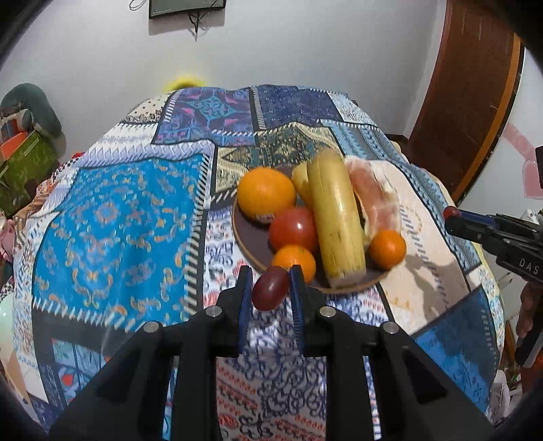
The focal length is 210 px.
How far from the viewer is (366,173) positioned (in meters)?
0.186

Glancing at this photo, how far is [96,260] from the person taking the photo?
0.153 metres

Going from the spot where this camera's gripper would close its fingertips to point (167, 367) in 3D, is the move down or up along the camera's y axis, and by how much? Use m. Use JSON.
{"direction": "down", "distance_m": 0.017}

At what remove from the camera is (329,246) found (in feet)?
0.487

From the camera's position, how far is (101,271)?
151 mm

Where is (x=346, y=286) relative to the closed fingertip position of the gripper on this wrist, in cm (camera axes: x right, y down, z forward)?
(6.1, 2.0, 2.5)

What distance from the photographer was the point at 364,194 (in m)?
0.194

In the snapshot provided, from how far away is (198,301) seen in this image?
0.530ft

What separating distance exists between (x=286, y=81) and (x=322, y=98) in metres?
0.859

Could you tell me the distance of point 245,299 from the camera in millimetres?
89

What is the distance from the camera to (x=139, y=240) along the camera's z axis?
0.612 ft

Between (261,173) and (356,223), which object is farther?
(261,173)

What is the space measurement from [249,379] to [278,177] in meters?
0.189

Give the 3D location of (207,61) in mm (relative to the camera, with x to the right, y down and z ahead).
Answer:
(-359, -876, 876)

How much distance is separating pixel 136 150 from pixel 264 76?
1.089 meters

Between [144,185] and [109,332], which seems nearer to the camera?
[109,332]

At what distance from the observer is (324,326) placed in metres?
0.069

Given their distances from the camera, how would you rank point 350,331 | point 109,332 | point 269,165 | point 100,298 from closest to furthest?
1. point 350,331
2. point 109,332
3. point 100,298
4. point 269,165

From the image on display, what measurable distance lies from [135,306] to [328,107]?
1.768ft

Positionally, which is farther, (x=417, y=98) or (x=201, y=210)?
(x=417, y=98)

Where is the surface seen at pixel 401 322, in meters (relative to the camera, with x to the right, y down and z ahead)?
(0.129, 0.103, 0.158)

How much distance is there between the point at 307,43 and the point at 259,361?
57.29 inches

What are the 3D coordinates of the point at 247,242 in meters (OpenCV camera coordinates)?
(-0.022, 0.022, 0.193)

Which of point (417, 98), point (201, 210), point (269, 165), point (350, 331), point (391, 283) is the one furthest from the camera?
point (417, 98)

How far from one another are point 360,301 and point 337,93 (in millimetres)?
567

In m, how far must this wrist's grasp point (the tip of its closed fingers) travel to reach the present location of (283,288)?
0.019

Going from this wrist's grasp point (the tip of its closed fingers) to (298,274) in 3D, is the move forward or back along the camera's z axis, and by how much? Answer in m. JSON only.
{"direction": "back", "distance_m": 0.022}
